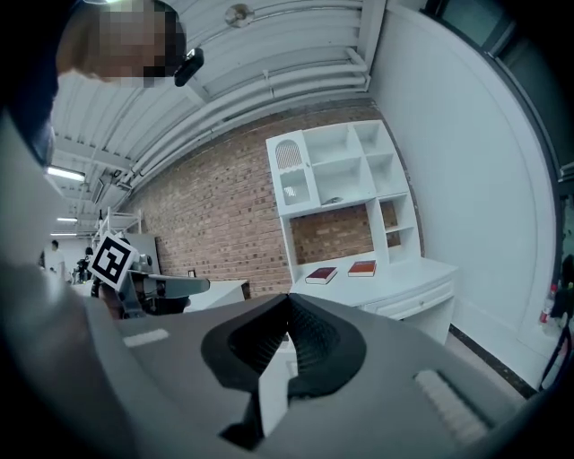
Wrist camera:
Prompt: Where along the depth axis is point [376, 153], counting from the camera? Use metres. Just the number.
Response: 0.848

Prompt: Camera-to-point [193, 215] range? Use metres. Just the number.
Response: 1.487

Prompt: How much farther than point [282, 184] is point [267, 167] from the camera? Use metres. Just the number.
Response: 0.360

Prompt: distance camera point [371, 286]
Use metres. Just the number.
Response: 0.626

